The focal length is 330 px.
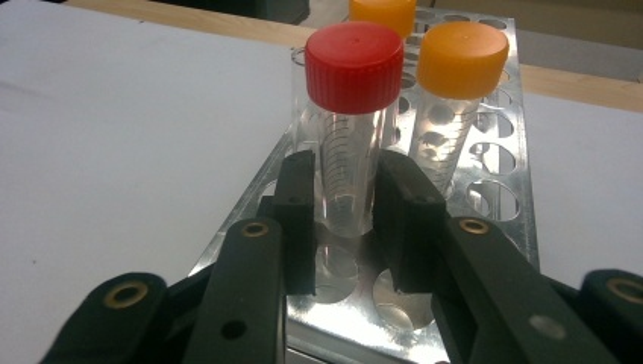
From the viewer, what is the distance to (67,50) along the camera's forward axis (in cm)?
34.5

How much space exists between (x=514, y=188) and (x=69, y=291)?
0.21 metres

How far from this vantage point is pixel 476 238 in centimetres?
6.8

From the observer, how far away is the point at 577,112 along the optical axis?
11.15 inches

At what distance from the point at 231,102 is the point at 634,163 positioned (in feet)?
1.04

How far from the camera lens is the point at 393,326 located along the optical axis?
7.8 cm

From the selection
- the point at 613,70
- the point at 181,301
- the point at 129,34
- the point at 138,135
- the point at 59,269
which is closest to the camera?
the point at 181,301

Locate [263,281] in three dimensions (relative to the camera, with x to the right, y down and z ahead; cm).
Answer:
(-1.0, 1.7, 5.7)

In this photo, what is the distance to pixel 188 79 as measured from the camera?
0.31m

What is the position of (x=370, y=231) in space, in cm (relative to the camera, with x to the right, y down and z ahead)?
(1.5, 1.5, 9.9)

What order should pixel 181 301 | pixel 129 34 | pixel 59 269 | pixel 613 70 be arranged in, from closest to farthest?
pixel 181 301, pixel 59 269, pixel 129 34, pixel 613 70

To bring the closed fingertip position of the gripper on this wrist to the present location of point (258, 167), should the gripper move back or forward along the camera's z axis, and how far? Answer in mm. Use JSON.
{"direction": "forward", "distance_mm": 119}

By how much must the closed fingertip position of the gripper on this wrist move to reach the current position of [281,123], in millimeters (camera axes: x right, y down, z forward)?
(-41, -53, 153)

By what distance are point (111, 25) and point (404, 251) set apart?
460mm

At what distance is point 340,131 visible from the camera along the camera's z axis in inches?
2.67

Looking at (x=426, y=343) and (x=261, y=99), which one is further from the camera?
(x=261, y=99)

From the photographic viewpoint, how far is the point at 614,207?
21.3 centimetres

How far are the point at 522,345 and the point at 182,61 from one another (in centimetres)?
36.2

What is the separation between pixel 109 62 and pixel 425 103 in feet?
1.16

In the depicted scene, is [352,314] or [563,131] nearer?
[352,314]

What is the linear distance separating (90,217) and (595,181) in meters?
0.34

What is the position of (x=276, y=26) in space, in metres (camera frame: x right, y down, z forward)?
(-0.059, -0.206, 0.435)

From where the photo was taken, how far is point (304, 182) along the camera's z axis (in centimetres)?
8.2

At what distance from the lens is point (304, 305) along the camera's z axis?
84mm

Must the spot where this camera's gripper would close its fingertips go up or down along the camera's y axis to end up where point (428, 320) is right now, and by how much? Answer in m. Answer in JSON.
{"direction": "down", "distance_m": 0.027}

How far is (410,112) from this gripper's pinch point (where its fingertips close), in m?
0.06

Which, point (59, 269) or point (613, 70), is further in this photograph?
point (613, 70)
